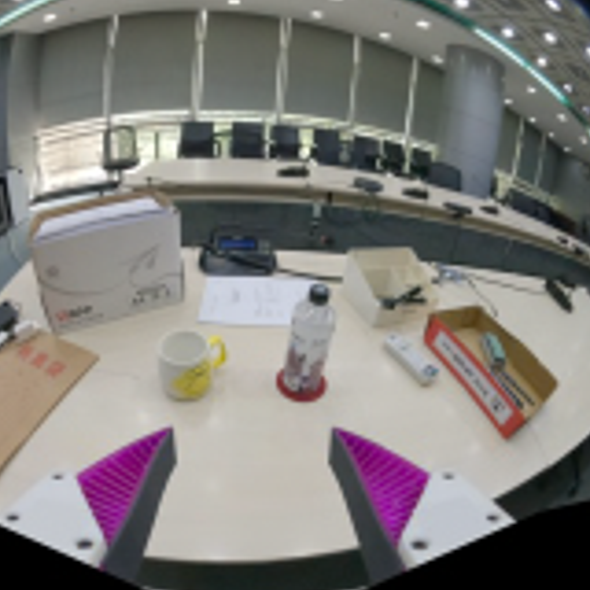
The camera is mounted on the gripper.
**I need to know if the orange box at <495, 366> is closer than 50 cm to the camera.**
No

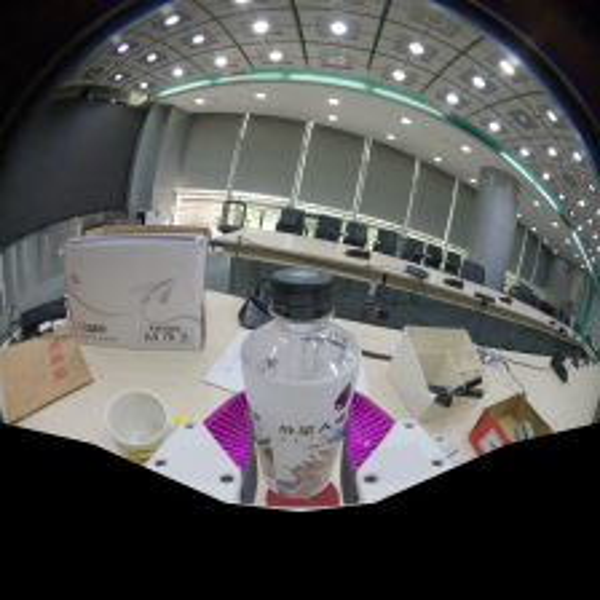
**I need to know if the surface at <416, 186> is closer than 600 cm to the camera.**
Yes

